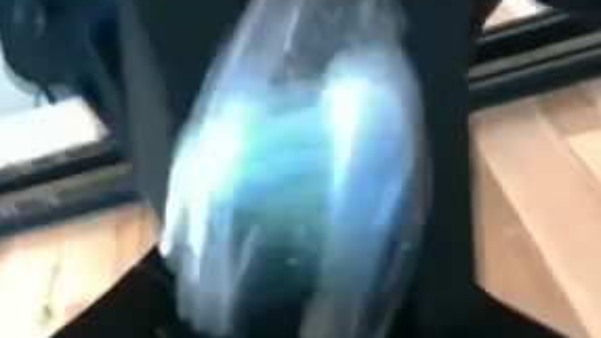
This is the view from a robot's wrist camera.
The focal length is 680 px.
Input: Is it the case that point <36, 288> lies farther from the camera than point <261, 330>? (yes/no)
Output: Yes.
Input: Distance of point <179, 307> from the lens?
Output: Close to 6.7 centimeters.
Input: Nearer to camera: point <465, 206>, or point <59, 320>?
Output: Point <465, 206> is closer to the camera.
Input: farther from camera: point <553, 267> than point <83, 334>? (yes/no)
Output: Yes.
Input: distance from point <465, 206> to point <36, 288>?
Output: Around 47.7 centimeters.
